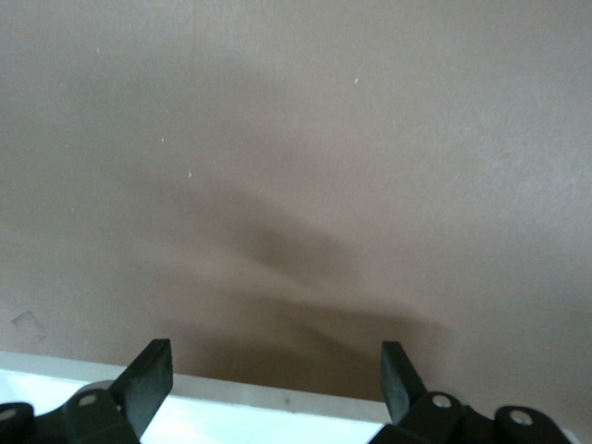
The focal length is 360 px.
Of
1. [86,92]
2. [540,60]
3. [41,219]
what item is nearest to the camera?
[540,60]

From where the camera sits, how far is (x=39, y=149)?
0.728 ft

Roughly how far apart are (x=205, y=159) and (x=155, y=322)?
0.401ft

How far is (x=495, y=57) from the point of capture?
181mm

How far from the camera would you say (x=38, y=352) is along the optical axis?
270 millimetres

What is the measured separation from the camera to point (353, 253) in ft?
0.722

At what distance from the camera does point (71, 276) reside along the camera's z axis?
0.247 m

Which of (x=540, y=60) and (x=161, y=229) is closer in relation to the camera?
(x=540, y=60)

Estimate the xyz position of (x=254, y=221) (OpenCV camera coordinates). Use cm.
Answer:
(-2.7, -0.3, 22.1)

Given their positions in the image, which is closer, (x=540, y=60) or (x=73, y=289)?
(x=540, y=60)

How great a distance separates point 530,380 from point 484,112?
0.175m

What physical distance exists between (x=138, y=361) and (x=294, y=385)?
15.0 centimetres

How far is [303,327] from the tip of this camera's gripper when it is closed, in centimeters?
7.6

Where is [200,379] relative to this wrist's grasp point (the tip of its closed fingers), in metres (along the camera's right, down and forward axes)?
(-0.036, 0.011, 0.005)

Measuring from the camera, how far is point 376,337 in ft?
0.772

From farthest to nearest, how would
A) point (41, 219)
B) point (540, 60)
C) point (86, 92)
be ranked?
point (41, 219) > point (86, 92) > point (540, 60)

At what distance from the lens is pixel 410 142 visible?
0.649 ft

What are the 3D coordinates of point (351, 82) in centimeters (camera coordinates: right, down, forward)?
(2.8, -7.7, 19.2)

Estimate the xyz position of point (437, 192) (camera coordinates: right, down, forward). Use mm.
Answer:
(79, -19, 204)

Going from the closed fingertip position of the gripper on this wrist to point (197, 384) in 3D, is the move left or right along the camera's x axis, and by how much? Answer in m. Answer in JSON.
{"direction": "left", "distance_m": 0.037}

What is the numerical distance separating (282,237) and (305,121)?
70 mm

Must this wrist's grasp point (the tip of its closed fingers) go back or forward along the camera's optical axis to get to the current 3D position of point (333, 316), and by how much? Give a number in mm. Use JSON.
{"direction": "forward", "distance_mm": 70}

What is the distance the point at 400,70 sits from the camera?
7.39 inches

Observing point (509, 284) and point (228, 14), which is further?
point (509, 284)

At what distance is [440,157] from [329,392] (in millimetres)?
174

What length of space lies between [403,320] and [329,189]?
0.321ft

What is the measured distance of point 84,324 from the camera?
25.8 centimetres
